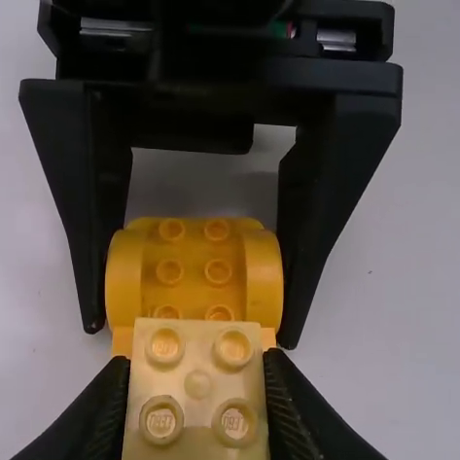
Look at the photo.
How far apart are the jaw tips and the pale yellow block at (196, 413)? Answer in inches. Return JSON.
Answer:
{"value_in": 0.4}
